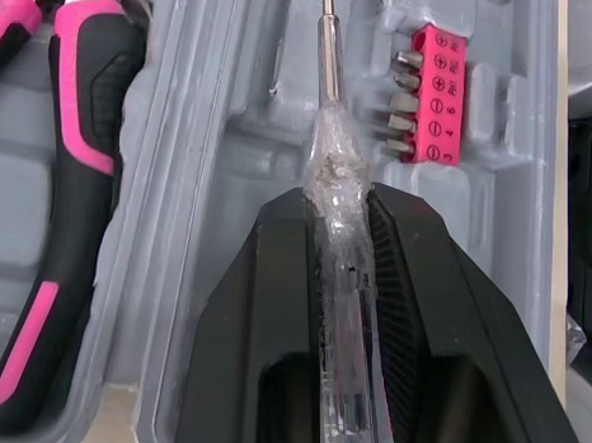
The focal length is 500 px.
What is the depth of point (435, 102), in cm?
15.3
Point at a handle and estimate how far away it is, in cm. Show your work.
Pixel: (97, 46)
Opposite edges: (26, 425), (106, 0)
Size in pixels = √((106 − 26)² + (425 − 0)²) = 432 px
Physical size ≈ 9.7 cm
Distance from the camera = focal length × physical size ÷ size in pixels = 500 × 9.7 ÷ 432 = 11.2 cm
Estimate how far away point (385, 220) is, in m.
0.080
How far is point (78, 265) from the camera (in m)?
0.114
